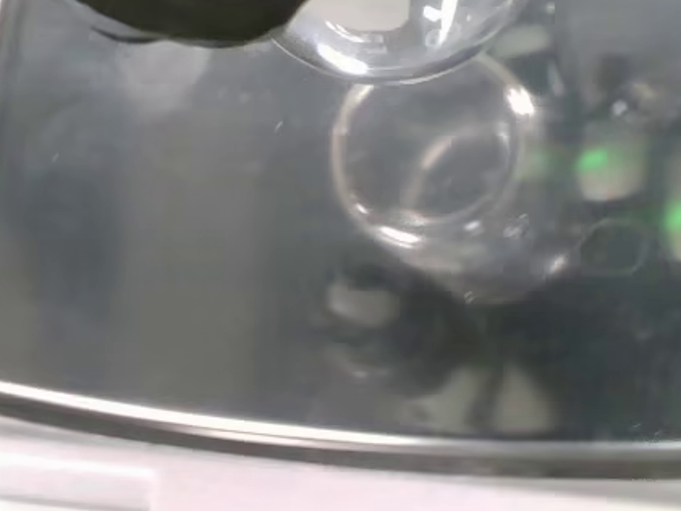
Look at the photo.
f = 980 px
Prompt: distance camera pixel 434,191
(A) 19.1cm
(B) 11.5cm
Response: (A)

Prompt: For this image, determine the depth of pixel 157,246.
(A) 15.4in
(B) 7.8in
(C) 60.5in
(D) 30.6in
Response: (B)

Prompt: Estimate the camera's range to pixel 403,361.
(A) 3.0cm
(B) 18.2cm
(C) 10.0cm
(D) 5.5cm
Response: (B)

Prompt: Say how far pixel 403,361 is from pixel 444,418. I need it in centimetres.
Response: 1.3cm.

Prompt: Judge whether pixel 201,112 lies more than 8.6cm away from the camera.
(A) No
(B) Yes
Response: (B)

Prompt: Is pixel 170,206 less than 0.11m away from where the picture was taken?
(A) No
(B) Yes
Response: (A)

